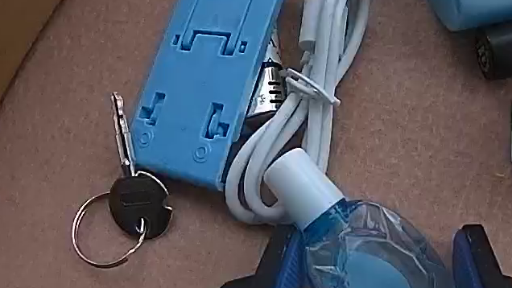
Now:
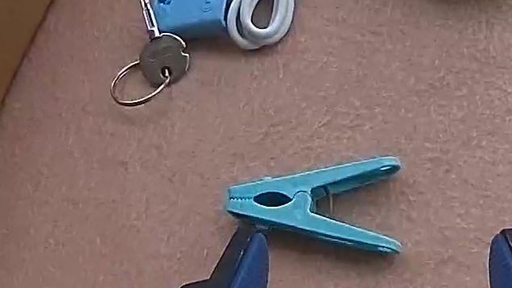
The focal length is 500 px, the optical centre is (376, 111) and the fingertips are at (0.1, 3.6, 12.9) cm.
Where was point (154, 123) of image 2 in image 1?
out of view
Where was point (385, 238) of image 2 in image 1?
out of view
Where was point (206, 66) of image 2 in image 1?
[193, 231]
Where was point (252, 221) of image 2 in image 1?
out of view
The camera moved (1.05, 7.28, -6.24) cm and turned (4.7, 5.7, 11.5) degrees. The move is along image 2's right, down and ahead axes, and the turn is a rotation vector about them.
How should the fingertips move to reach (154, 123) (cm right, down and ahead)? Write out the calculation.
Same point in image 1: out of view, so can't triangulate
Estimated depth ≈ 17.5 cm
Right of the camera ≈ -8.4 cm
Down from the camera ≈ 0.4 cm
From the fingertips = (right, down, depth) − fingertips = (-8.4, 0.4, 17.5) − (0.1, 3.6, 12.9) = (-8.5, -3.2, 4.6) cm
Would the fingertips close on that exact spot? no
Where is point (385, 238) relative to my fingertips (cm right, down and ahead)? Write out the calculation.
Same point in image 1: out of view, so can't triangulate
Estimated depth ≈ 14.3 cm
Right of the camera = (x − centre x) × depth ÷ focal length = (385 − 376) × 14.3 ÷ 500 = 0.3 cm
Down from the camera = (y − centre y) × depth ÷ focal length = (238 − 111) × 14.3 ÷ 500 = 3.6 cm
From the fingertips = (right, down, depth) − fingertips = (0.3, 3.6, 14.3) − (0.1, 3.6, 12.9) = (0.2, 0.0, 1.4) cm
Would the fingertips close on that exact spot? maybe
